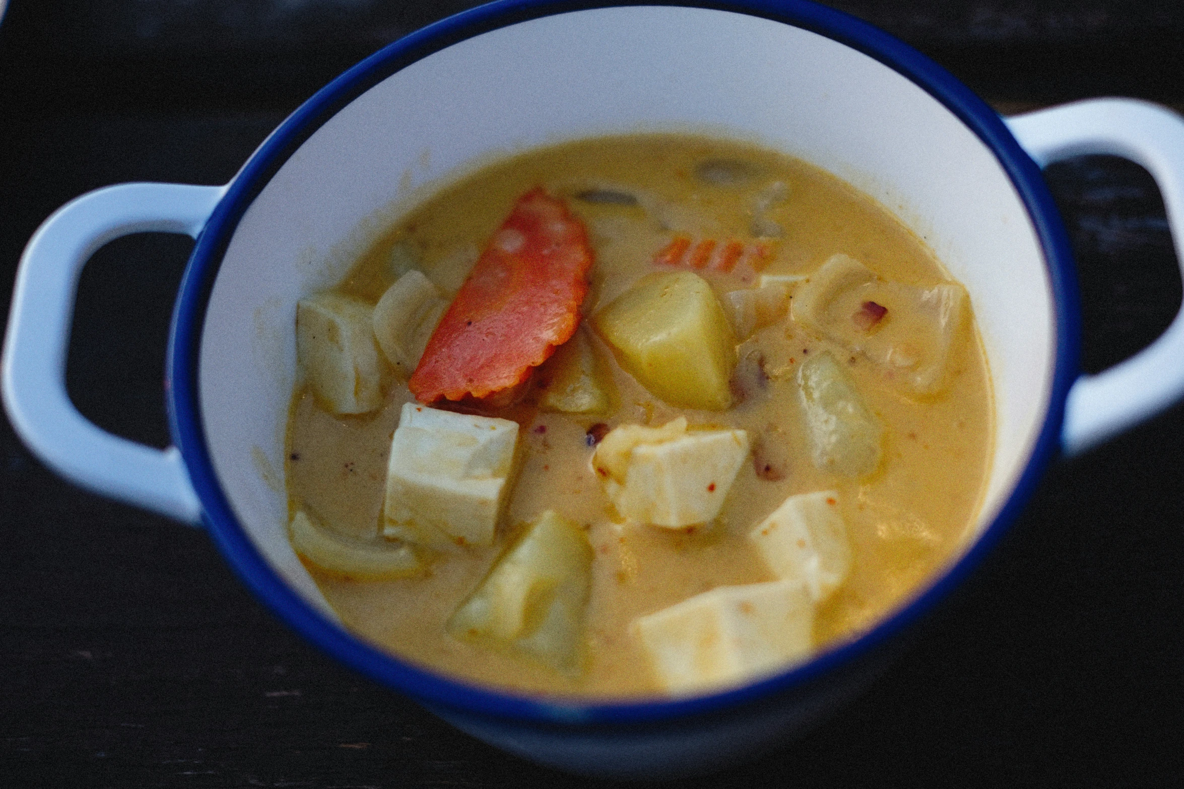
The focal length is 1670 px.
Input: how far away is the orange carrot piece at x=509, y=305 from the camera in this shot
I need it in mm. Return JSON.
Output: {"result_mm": 308}
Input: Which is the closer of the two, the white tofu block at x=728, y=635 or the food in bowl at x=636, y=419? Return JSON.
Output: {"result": "white tofu block"}
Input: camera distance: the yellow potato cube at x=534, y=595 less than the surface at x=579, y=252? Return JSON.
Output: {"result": true}
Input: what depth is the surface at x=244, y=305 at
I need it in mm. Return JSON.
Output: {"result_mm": 290}
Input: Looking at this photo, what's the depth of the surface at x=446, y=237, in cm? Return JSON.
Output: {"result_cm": 33.1}
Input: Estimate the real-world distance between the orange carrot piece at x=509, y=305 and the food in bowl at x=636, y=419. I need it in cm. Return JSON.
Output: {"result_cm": 3.3}
